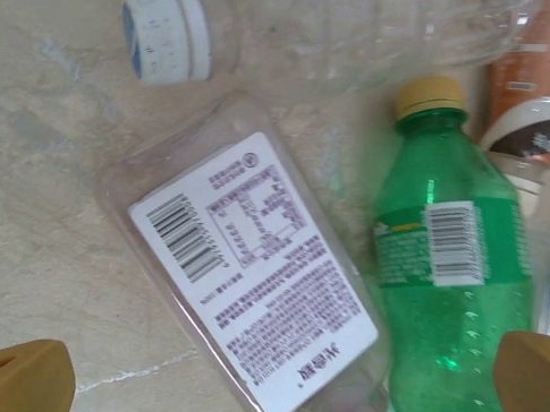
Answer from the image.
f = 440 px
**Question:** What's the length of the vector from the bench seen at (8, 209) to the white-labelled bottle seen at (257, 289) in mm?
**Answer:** 96 millimetres

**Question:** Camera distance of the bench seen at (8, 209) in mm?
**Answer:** 161 millimetres

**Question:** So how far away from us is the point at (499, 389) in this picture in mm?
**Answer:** 94 millimetres

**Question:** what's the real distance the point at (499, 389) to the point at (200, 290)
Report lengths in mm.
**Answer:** 91 millimetres

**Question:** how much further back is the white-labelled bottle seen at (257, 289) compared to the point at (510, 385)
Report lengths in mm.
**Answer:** 67 millimetres

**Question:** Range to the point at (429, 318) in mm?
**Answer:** 168 millimetres

